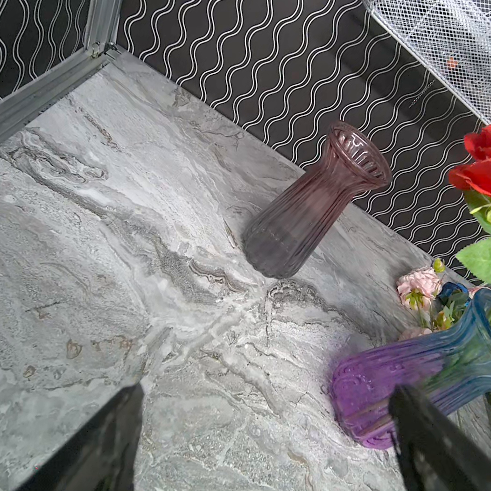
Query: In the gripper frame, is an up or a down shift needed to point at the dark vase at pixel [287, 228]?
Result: Down.
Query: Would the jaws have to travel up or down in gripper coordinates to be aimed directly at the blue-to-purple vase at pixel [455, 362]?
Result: Down.
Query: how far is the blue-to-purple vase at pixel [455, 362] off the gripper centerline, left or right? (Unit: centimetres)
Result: 18.1 centimetres to the right.
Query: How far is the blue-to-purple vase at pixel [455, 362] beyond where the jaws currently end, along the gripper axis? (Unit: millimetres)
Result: 156 millimetres.
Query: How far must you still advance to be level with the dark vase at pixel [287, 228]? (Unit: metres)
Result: 0.320 metres.
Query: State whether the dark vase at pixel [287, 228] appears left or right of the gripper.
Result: Right.
